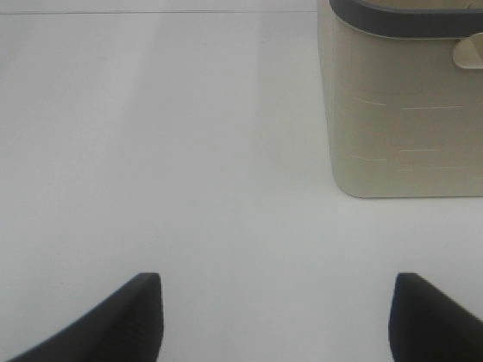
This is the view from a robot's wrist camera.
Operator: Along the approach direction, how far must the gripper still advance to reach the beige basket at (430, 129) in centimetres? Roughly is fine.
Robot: 25 cm
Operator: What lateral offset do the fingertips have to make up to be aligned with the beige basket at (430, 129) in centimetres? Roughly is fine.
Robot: 13 cm right
